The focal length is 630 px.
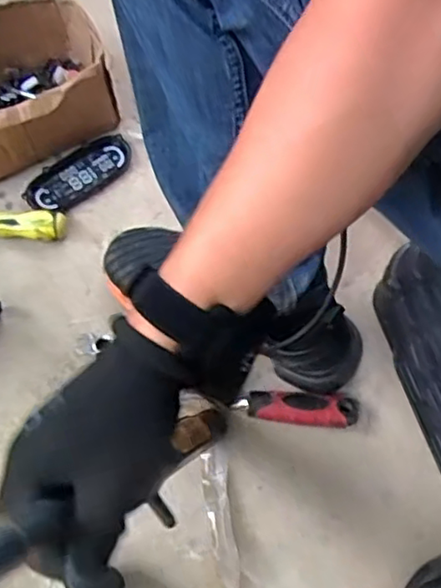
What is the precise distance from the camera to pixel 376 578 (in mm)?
556

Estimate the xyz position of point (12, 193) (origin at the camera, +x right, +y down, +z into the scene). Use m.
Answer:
(-0.234, -0.113, 0.719)

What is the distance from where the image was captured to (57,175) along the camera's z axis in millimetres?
724

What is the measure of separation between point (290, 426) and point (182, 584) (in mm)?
171

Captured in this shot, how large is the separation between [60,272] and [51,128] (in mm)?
155

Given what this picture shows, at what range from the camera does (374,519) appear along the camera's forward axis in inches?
22.82

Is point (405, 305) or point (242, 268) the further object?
point (405, 305)

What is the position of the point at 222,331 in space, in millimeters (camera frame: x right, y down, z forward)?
(1, 19, 326)

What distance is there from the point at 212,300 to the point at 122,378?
0.062 metres

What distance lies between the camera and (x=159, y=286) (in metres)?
0.327

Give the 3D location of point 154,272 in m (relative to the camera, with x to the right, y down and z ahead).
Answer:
(-0.036, -0.011, 0.341)

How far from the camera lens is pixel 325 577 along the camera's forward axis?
1.830 feet

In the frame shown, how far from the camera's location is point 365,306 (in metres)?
0.668

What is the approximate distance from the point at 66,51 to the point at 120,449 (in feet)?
2.029

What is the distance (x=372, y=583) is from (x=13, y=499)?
363 mm

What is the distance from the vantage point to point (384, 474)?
1.960ft

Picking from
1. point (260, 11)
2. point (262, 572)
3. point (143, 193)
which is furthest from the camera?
point (143, 193)

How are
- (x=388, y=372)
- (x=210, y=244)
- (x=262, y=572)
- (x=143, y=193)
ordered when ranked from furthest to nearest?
(x=143, y=193) → (x=388, y=372) → (x=262, y=572) → (x=210, y=244)

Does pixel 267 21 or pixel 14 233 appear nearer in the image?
pixel 267 21

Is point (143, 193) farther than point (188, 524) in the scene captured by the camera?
Yes

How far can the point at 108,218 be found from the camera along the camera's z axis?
695mm

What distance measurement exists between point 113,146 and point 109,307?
200mm

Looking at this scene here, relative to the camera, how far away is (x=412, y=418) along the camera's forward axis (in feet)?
2.028
